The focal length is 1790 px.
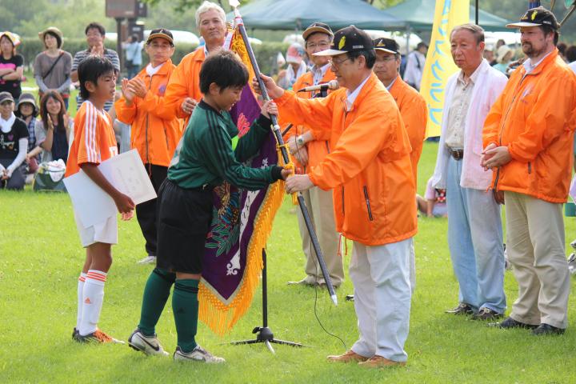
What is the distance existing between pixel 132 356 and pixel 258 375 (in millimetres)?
1112

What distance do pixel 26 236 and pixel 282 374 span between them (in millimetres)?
9714

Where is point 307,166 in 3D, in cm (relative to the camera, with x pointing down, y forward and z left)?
(-23, 1625, -18)

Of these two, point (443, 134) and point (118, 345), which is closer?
point (118, 345)

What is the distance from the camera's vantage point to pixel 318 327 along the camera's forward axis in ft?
44.8

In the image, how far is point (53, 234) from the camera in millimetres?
20828

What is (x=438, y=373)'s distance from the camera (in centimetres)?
1136

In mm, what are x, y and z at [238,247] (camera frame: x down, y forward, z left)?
(379, 12187, 336)

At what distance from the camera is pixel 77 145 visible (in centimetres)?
1230

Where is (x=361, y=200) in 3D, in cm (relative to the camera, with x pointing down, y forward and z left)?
(5, 1113, -46)

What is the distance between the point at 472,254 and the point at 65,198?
12.1 metres

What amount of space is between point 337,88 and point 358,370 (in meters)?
2.70

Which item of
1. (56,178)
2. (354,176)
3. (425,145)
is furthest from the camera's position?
(425,145)

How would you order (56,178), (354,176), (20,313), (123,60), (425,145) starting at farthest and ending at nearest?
(123,60) → (425,145) → (56,178) → (20,313) → (354,176)

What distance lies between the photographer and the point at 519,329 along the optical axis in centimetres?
1344

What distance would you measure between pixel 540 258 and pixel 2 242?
330 inches

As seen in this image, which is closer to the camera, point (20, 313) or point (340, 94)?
point (340, 94)

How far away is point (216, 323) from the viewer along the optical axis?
40.3ft

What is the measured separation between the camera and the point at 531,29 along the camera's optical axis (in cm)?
1308

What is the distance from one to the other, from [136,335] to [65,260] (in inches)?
255

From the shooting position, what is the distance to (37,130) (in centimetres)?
2819

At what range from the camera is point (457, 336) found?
43.3 feet

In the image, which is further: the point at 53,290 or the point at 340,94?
the point at 53,290
